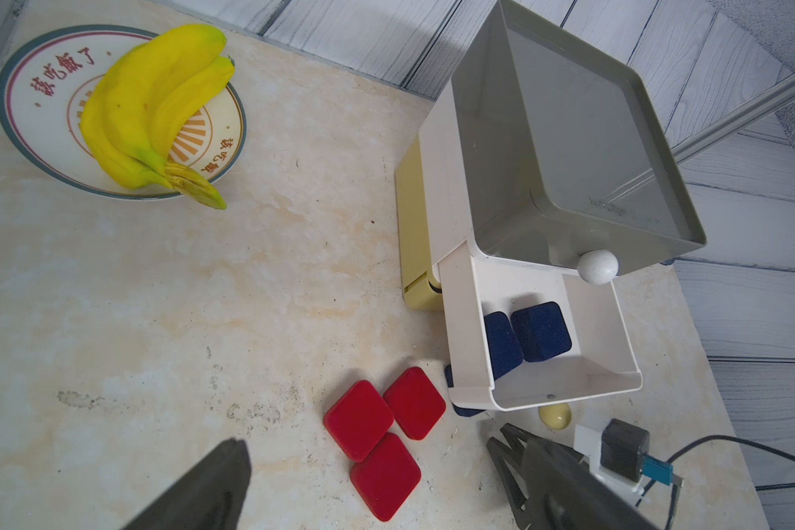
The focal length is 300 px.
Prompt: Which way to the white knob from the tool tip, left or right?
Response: right

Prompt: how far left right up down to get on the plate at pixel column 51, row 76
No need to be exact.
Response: 315mm left, 121mm up

